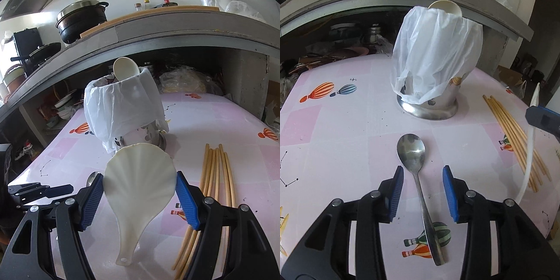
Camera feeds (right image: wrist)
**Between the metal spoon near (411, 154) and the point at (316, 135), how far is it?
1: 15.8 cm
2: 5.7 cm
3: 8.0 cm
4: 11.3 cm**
1

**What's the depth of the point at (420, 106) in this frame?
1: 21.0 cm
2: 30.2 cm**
1

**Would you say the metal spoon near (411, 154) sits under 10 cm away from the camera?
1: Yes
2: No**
2

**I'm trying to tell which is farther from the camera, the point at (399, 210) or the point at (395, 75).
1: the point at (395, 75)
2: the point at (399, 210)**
1

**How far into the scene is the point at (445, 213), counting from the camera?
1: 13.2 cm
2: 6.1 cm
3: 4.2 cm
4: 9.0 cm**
1

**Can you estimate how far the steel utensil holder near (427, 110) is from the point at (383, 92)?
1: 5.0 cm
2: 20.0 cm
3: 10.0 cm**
3

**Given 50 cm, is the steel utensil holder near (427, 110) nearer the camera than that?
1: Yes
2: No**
1

